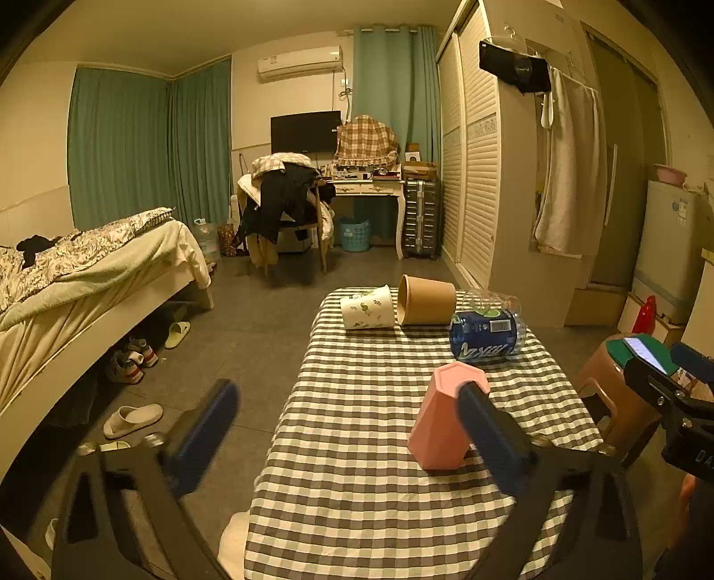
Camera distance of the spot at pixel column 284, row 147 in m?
2.46 meters.

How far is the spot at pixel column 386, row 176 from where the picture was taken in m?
2.16 meters.

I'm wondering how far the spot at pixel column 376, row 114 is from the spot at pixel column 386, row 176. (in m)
0.77 meters.

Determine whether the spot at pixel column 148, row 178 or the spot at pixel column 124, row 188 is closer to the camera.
The spot at pixel column 124, row 188.

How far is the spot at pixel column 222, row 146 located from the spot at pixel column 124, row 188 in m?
1.25 meters.

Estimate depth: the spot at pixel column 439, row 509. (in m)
0.18 meters.

